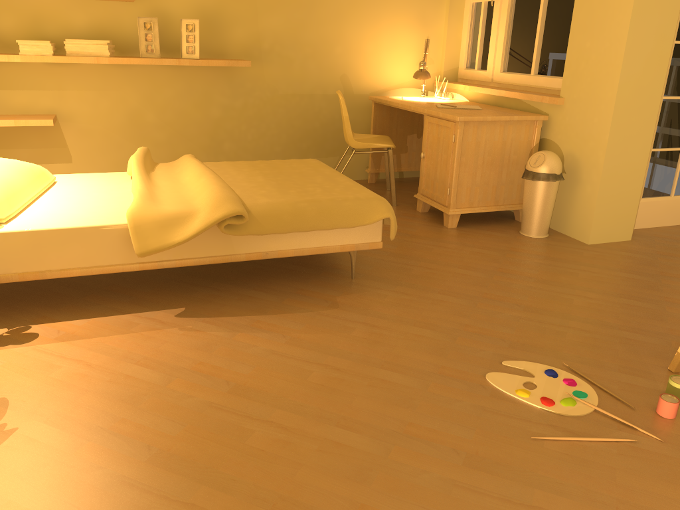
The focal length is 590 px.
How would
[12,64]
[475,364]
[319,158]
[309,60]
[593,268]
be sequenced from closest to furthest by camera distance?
[475,364] → [593,268] → [12,64] → [309,60] → [319,158]

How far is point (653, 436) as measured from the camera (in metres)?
1.82

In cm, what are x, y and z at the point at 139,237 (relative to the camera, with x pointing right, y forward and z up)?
(-82, 240, 7)

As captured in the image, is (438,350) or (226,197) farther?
(226,197)

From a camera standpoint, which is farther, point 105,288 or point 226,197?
point 105,288

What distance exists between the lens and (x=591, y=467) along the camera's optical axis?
1680mm

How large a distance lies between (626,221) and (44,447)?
3.39m

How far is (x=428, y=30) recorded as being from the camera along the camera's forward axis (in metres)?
4.92

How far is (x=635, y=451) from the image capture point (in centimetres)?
175

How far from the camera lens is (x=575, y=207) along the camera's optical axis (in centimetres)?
371

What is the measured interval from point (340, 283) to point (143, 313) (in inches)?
36.7

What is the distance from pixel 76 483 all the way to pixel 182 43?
3346 mm

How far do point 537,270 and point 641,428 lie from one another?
4.62 ft

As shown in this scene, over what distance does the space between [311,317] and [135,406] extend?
0.87m

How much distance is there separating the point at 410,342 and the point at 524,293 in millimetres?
817

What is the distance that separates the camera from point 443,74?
5040mm

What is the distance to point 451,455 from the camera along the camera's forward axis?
1708mm

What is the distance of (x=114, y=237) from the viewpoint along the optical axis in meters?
2.43

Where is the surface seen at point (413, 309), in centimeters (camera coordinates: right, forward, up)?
(33, 264, -25)

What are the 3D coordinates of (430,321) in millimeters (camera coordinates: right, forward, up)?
(390, 2534, -287)

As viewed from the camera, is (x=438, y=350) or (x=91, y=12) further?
(x=91, y=12)

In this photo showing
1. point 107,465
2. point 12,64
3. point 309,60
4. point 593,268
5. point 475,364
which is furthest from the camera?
point 309,60

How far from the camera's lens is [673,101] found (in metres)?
3.76
